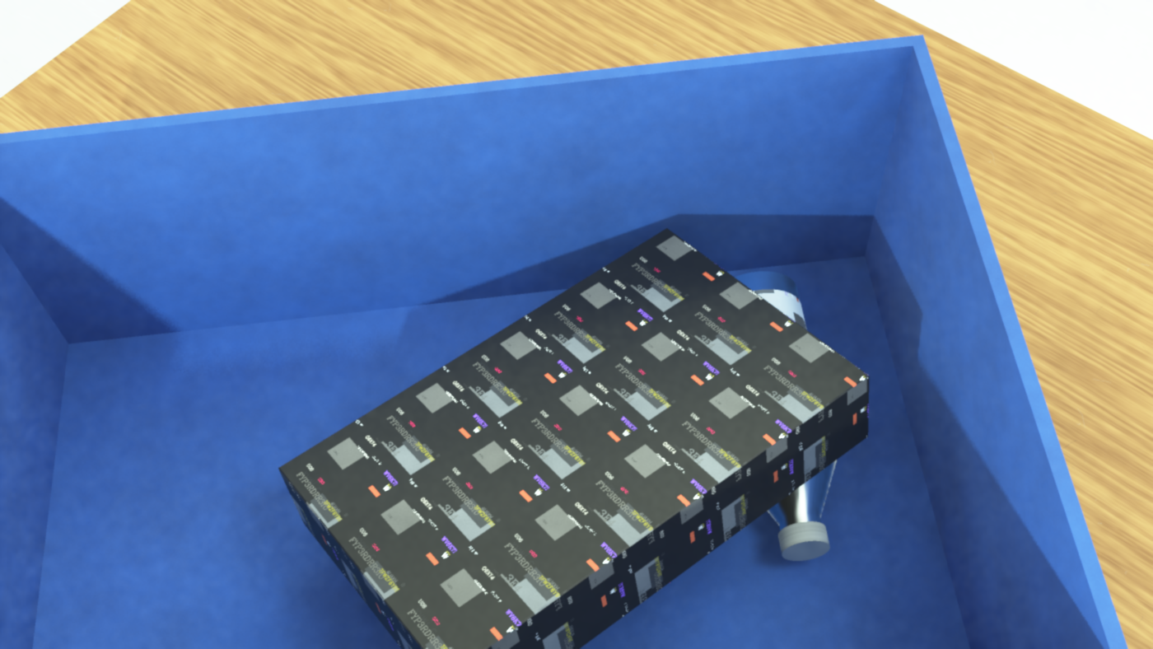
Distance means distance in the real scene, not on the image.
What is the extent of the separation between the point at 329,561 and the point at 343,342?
169 millimetres

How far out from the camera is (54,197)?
853 mm

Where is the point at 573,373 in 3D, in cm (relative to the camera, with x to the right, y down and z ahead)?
(-0.2, 3.0, 83.4)

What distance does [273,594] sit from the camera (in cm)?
87.7

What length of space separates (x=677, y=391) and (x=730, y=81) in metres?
0.191

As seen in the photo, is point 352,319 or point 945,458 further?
point 352,319

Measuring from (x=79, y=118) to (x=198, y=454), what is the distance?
34.5 centimetres

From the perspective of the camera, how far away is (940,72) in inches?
43.22

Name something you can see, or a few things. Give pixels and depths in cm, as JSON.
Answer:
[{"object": "box", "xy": [578, 456], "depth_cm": 78.7}]

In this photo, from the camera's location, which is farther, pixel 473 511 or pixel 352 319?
pixel 352 319

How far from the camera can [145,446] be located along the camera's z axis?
0.940m

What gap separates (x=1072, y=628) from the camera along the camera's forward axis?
658mm

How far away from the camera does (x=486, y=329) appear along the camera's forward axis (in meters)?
0.980

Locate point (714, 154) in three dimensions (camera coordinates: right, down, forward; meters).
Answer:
(0.090, -0.110, 0.884)

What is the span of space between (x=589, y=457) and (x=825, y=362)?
0.503ft

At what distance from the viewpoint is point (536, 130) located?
84.7cm

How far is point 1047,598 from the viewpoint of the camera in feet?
2.258

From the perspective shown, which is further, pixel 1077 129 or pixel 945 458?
pixel 1077 129
